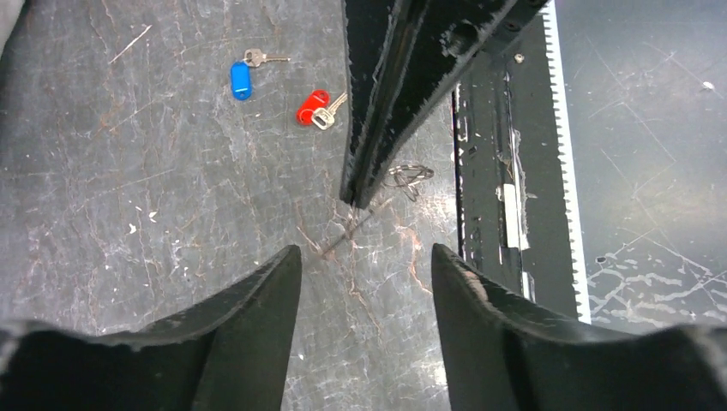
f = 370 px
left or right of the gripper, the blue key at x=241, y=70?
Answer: left
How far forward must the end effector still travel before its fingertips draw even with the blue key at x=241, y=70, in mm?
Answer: 318
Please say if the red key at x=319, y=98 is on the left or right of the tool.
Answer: left
